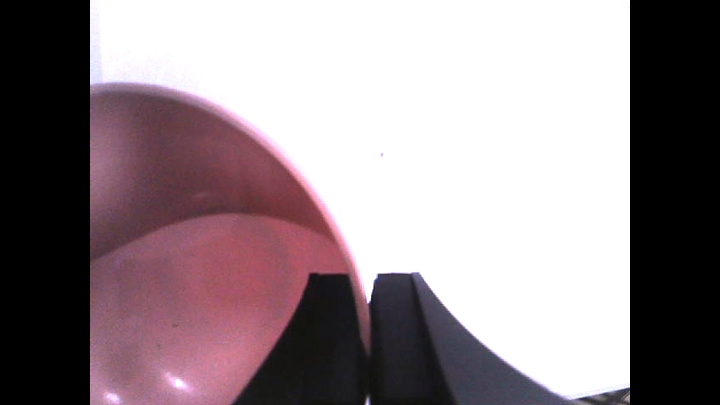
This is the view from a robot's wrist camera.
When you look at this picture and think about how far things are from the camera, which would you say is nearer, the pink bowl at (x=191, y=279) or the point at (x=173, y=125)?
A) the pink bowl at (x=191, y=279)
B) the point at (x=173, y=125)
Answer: B) the point at (x=173, y=125)
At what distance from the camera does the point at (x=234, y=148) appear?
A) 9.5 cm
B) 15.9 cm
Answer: B) 15.9 cm
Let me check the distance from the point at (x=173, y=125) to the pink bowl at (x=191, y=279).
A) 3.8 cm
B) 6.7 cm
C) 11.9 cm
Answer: B) 6.7 cm
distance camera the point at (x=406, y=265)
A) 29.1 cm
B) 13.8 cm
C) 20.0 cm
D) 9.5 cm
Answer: A) 29.1 cm
